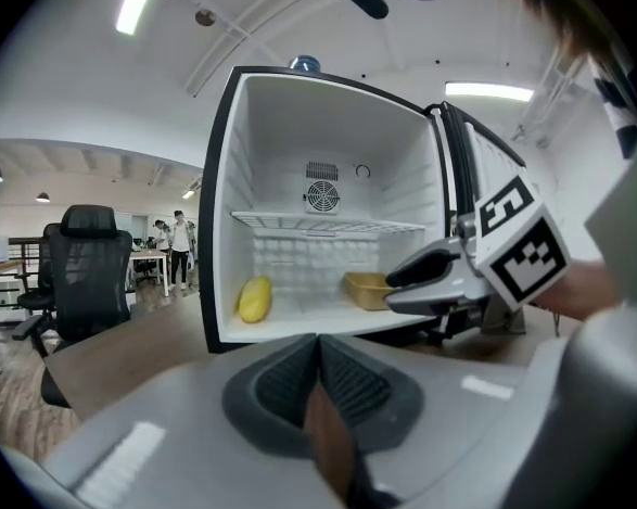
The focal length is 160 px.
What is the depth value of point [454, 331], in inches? It's about 9.7 in away.
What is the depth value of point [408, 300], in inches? It's about 6.5 in away.
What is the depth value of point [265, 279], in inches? It's about 13.0 in away.
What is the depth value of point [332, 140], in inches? It's about 14.3 in away.
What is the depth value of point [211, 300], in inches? It's about 7.3 in away.
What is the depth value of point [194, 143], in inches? It's about 76.0 in away.
